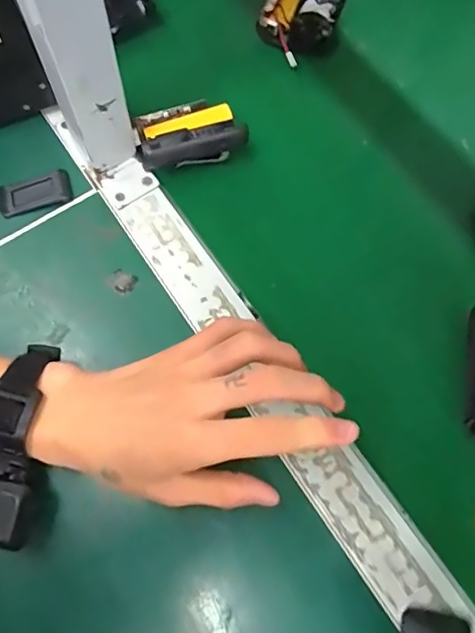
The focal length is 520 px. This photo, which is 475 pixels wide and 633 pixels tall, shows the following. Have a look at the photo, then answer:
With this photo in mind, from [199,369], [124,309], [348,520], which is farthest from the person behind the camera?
[124,309]

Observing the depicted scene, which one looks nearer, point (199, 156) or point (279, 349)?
point (279, 349)

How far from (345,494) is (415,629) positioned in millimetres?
93

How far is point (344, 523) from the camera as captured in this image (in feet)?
1.111

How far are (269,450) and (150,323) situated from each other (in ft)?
0.460

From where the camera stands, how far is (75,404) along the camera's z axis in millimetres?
304

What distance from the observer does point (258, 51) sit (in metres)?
0.530

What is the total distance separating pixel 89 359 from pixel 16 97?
214 millimetres

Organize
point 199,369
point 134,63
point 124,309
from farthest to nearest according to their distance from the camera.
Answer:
point 134,63, point 124,309, point 199,369

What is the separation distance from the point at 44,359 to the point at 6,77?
214 mm

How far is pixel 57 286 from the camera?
14.67 inches

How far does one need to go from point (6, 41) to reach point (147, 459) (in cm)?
29.5

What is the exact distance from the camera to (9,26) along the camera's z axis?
328 millimetres

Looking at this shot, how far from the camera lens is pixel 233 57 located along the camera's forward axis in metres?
0.532

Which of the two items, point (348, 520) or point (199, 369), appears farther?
point (348, 520)

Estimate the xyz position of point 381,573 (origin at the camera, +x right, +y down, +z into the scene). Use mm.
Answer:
(85, 152, 331)

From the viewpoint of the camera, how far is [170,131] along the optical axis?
0.395m

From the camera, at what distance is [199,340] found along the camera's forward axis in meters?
0.320

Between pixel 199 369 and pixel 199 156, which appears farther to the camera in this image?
pixel 199 156

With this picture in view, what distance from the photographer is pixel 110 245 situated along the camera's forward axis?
0.382 meters

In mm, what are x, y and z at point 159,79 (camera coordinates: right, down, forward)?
(-84, -254, 529)

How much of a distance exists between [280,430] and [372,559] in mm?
118

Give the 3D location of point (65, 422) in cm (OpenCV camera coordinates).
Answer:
(-9.9, 6.0, 29.9)
